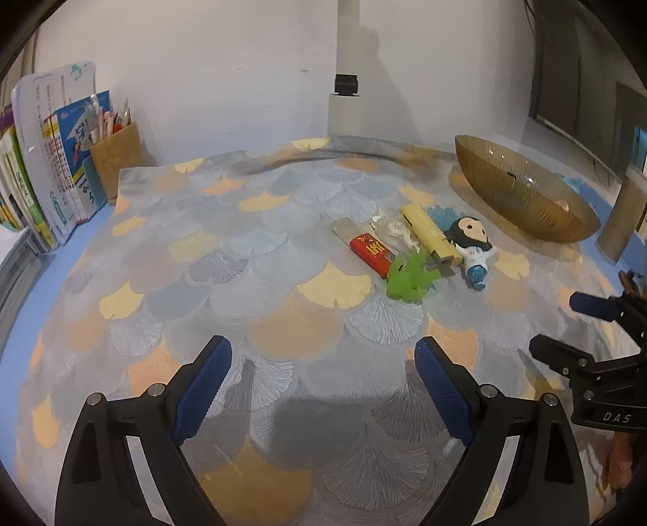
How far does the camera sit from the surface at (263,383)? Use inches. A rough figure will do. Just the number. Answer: 5
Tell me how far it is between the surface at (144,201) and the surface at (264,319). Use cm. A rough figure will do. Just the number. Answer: 29
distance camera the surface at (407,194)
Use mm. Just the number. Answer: 282
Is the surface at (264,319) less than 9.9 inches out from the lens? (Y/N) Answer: Y.
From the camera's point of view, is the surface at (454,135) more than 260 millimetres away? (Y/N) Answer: Y.
